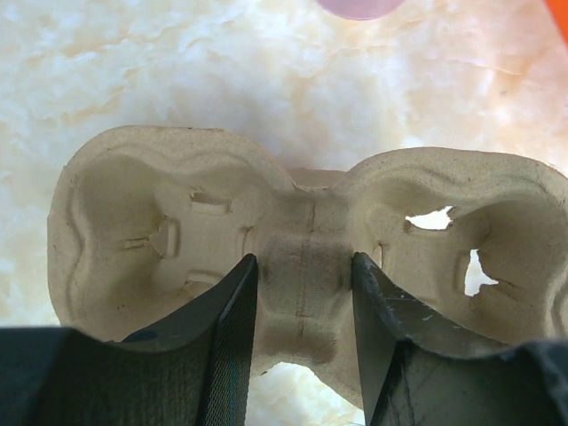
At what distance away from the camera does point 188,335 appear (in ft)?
0.24

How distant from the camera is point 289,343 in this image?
0.503 ft

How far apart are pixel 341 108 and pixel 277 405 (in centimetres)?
27.3

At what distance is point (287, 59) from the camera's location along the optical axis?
1.078ft

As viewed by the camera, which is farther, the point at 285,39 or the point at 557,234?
the point at 285,39

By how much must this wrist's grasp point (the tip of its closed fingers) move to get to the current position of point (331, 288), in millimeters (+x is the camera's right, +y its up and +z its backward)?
(9, -10, 3)

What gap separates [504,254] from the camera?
6.53 inches

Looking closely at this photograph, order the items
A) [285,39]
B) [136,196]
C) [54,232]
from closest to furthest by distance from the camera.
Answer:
[54,232]
[136,196]
[285,39]

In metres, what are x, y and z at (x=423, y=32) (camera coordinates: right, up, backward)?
(0.124, 0.160, -0.332)

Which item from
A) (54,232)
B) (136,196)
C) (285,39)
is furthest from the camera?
(285,39)

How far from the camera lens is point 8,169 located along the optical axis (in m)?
0.33

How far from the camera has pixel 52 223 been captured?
158 mm

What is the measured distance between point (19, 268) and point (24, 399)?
1.187ft

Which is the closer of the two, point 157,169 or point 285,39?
point 157,169

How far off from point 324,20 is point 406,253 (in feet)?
0.77

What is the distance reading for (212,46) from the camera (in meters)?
0.33

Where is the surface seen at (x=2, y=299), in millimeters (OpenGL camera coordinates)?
(-236, -73, -332)

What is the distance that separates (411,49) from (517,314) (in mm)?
258

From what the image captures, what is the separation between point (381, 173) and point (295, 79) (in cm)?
21.4

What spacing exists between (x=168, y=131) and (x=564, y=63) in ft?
1.23

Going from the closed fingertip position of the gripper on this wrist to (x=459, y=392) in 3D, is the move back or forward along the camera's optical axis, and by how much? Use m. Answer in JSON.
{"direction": "back", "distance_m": 0.101}

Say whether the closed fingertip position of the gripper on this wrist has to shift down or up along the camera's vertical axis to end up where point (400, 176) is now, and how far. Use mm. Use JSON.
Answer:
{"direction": "up", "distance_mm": 33}

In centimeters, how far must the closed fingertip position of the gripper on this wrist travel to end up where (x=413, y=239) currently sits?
6.4

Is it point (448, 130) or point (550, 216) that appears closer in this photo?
point (550, 216)

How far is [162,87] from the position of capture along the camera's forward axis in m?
0.33

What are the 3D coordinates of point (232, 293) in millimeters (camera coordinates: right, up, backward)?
(-13, -21, -103)

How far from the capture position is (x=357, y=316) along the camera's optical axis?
4.81 inches
